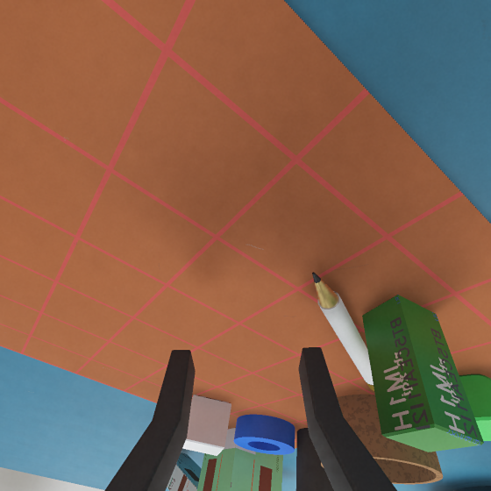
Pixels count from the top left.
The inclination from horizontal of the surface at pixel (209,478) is 90°.
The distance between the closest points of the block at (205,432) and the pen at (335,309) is 13.2 cm.
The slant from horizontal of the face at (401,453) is 89°.
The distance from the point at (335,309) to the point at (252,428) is 20.5 cm.
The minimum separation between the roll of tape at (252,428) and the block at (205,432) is 1.5 cm.
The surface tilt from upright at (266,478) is 0°.
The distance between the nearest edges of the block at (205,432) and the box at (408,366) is 17.7 cm.
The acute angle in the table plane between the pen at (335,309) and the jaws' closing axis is 61°.
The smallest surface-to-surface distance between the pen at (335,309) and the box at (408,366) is 0.4 cm.
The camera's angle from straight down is 45°.
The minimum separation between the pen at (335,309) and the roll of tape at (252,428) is 12.7 cm.
